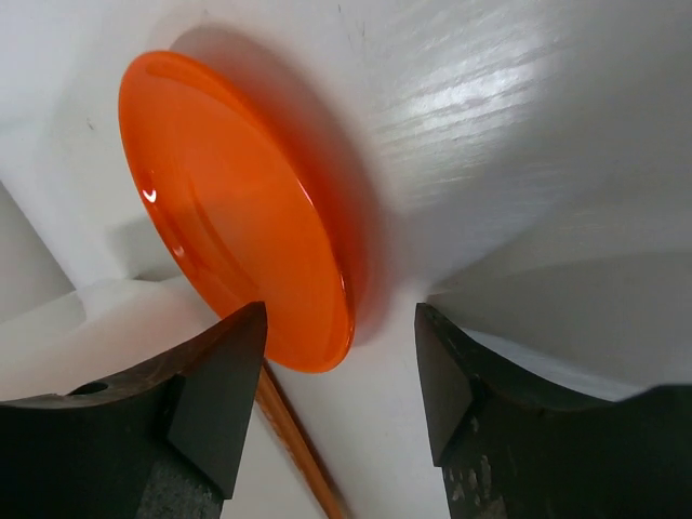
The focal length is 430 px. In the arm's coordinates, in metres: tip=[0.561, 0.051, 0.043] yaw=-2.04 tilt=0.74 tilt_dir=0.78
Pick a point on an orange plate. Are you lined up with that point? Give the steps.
Orange plate: at (236, 218)
Where the gripper would land if lowered vertically: (351, 301)
Error right in the picture ≈ -0.072 m
Error up in the picture ≈ 0.004 m
Picture right, in the arm's axes = (cos(yaw), sin(yaw)) = (cos(-2.04), sin(-2.04)) = (-0.452, -0.892)
Picture up, in the arm's axes = (-sin(yaw), cos(yaw)) = (0.892, -0.452)
Move = error right × picture right + error up × picture up = -0.072 × (-0.452, -0.892) + 0.004 × (0.892, -0.452) = (0.036, 0.062) m
New position = tip + move = (0.561, 0.051) + (0.036, 0.062) = (0.597, 0.113) m
Distance to move = √(0.036² + 0.062²) = 0.072 m
Lined up (within 0.02 m)? 0.072 ≥ 0.02, so no
